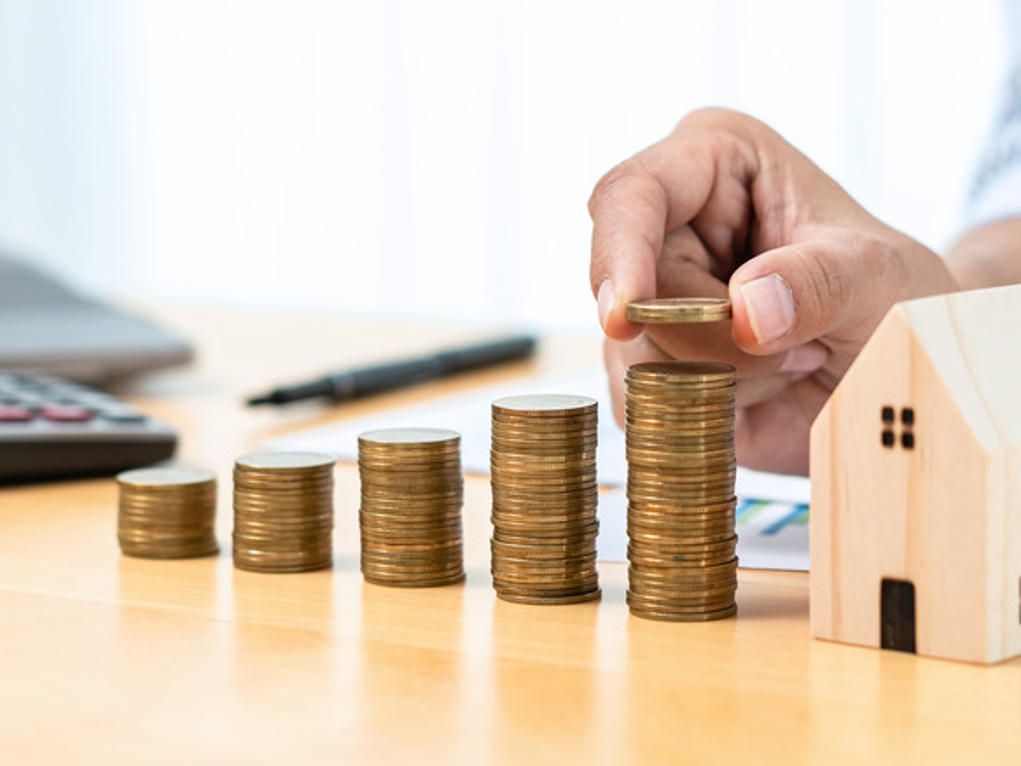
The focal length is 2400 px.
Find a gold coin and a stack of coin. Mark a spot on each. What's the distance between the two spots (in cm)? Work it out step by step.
Gold coin: pixel (679, 310), depth ~ 48.7 cm
Stack of coin: pixel (682, 490), depth ~ 48.1 cm
Gap across the image ~ 3.6 cm
Depth gap = 48.7 - 48.1 = 0.6 cm
Distance = sqrt(gap across the image**2 + depth gap**2) = sqrt(3.6**2 + 0.6**2) = 3.6 cm
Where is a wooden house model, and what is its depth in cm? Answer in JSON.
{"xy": [972, 483], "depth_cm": 45.2}
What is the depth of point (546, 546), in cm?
49.9
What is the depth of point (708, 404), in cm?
48.1
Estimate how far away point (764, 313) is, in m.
0.508
